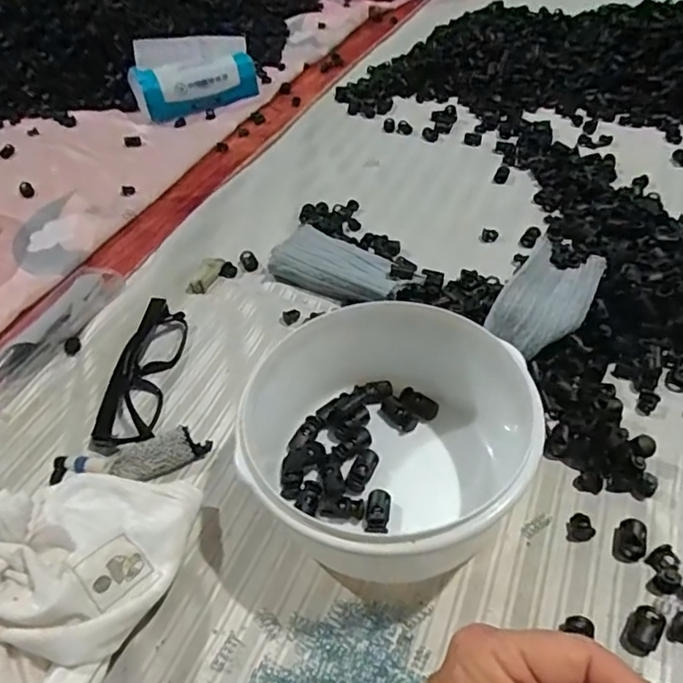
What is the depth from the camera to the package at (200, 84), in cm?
79.0
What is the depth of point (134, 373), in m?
0.42
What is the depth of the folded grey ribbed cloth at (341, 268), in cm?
49.3
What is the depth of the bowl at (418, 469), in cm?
34.3
